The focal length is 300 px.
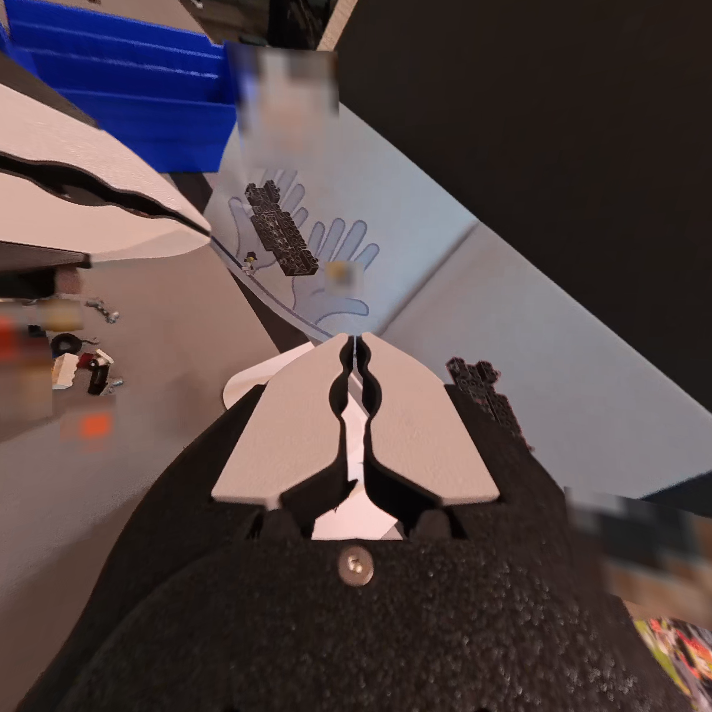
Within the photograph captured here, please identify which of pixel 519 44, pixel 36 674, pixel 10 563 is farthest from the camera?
pixel 10 563

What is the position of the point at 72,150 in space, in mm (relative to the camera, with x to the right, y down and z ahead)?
(-119, -86, 125)

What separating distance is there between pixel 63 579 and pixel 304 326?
0.26 meters

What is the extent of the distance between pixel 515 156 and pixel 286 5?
345.3cm

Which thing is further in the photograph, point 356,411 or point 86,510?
point 356,411

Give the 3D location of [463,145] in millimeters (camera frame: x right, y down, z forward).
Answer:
(49, -96, 137)

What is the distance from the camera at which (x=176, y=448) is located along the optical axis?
284 mm

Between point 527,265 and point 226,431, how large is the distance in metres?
0.14

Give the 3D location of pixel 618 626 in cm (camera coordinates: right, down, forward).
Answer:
(4.1, 4.2, 4.6)

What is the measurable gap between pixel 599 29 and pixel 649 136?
43 millimetres

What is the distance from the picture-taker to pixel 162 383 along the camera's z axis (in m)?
0.31

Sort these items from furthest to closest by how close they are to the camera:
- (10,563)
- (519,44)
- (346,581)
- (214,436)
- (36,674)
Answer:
(10,563)
(36,674)
(519,44)
(214,436)
(346,581)

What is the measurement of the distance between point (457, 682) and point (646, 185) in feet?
0.51

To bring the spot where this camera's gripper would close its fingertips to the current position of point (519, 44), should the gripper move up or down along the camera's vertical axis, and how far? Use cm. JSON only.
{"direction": "up", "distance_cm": 11.8}

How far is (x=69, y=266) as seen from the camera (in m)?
0.13

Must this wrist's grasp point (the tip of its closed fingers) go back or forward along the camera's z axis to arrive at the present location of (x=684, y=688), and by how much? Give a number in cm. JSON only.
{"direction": "forward", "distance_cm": 13.4}

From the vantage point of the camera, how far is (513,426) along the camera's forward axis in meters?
0.15

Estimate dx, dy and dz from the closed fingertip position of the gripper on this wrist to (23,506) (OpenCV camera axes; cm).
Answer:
(-25.9, 12.5, 8.8)

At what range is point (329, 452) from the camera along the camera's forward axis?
0.07 m

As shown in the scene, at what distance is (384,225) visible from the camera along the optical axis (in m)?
0.16

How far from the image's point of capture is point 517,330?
0.14 meters

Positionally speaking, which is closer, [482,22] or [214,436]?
[214,436]

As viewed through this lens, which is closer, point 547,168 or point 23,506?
point 547,168

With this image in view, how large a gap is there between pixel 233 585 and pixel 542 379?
13.9cm

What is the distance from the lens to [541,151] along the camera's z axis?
122 millimetres

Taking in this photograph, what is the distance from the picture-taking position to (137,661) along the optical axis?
40mm

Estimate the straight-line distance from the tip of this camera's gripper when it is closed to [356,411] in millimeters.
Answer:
221
